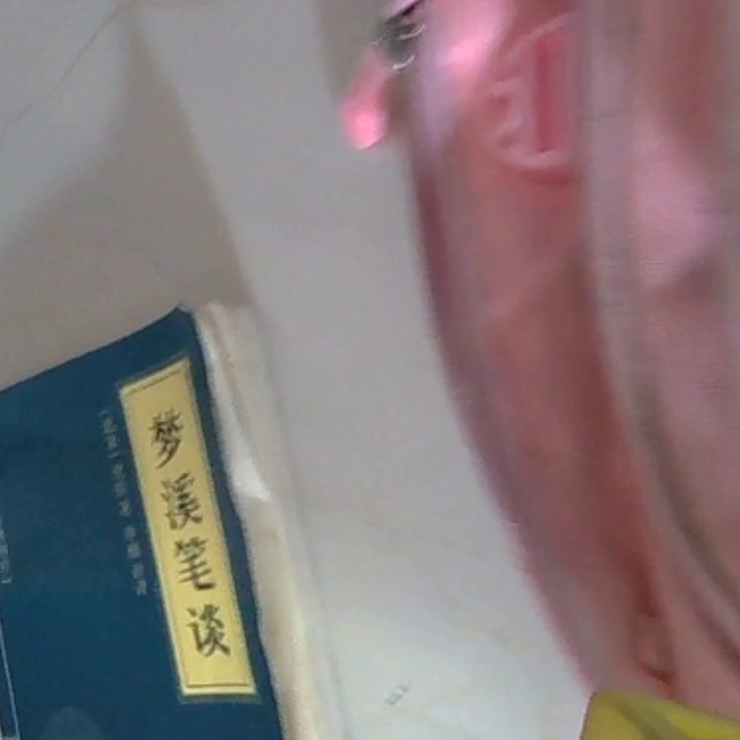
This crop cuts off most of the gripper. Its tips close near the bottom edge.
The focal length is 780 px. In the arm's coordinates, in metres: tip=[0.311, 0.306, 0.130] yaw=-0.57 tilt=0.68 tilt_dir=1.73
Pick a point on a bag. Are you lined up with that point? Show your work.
Bag: pixel (671, 329)
Where the gripper would land, going straight down: (494, 591)
Gap right in the image ≈ 0.040 m
Gap up in the image ≈ 0.056 m
Image right, in the arm's axes = (cos(yaw), sin(yaw)) = (cos(-0.57), sin(-0.57)) = (0.842, -0.540)
Image up, in the arm's axes = (-sin(yaw), cos(yaw)) = (0.540, 0.842)
Move = gap right × image right + gap up × image up = 0.040 × (0.842, -0.540) + 0.056 × (0.540, 0.842) = (0.064, 0.026) m
Goal = tip + move = (0.311, 0.306) + (0.064, 0.026) = (0.375, 0.332) m
Length of the move = √(0.064² + 0.026²) = 0.069 m
Lined up (within 0.02 m)? 0.069 ≥ 0.02, so no
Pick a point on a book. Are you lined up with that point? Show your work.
Book: pixel (122, 645)
Where the gripper would land, going straight down: (494, 591)
Gap right in the image ≈ -0.109 m
Gap up in the image ≈ -0.024 m
Image right, in the arm's axes = (cos(yaw), sin(yaw)) = (cos(-0.57), sin(-0.57)) = (0.842, -0.540)
Image up, in the arm's axes = (-sin(yaw), cos(yaw)) = (0.540, 0.842)
Move = gap right × image right + gap up × image up = -0.109 × (0.842, -0.540) + (-0.024) × (0.540, 0.842) = (-0.105, 0.039) m
Goal = tip + move = (0.311, 0.306) + (-0.105, 0.039) = (0.206, 0.345) m
Length of the move = √((-0.105)² + 0.039²) = 0.112 m
Lined up (within 0.02 m)? 0.112 ≥ 0.02, so no
